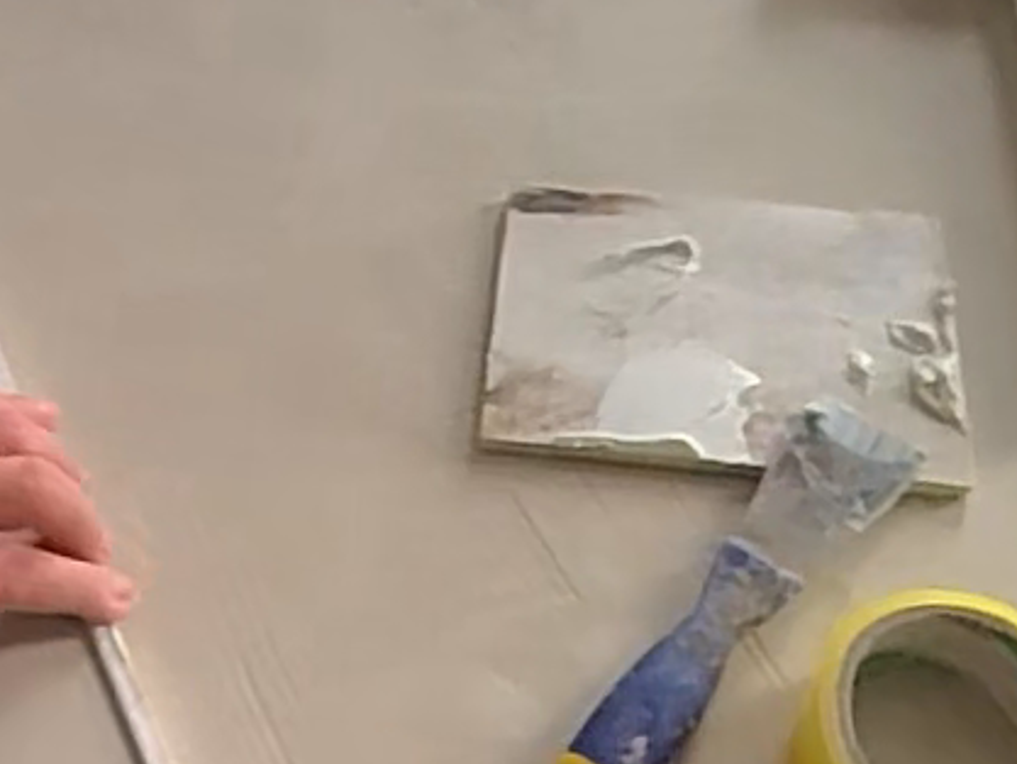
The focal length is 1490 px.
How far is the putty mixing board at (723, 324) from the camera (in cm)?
60.8
